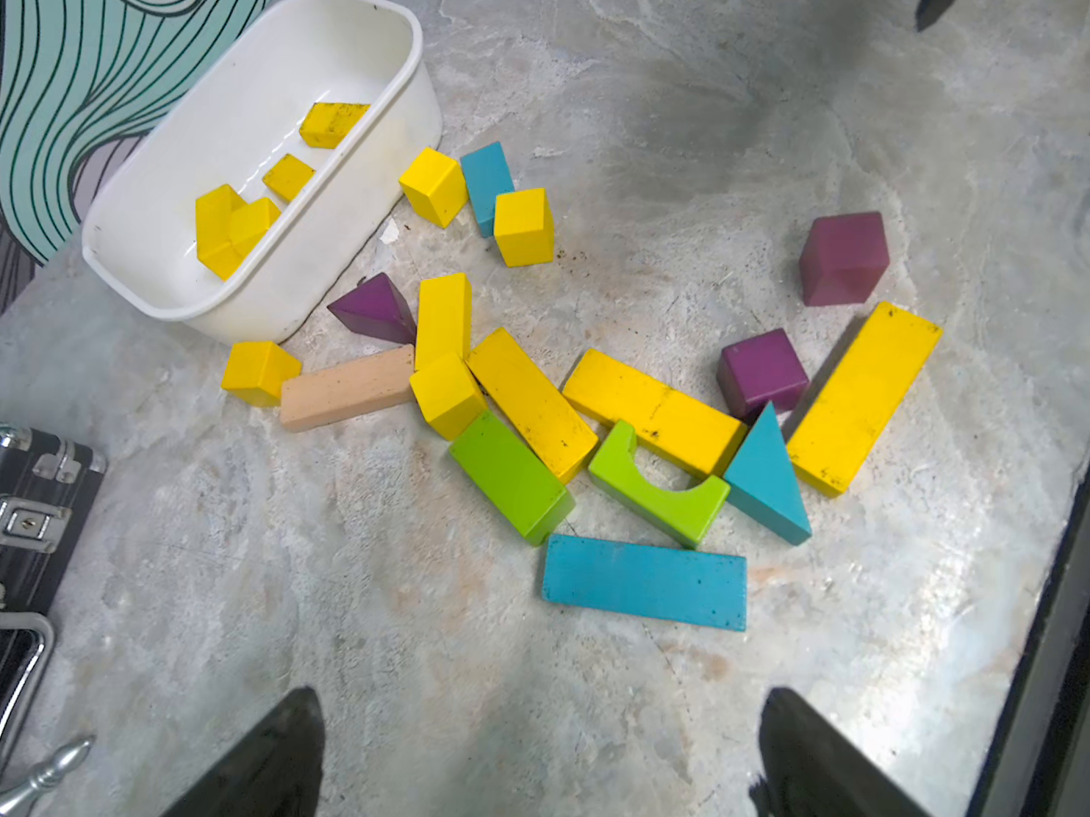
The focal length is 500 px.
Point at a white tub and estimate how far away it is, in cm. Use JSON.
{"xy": [330, 44], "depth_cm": 38.7}
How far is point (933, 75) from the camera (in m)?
0.288
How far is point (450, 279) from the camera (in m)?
0.303
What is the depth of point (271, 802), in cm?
7.7
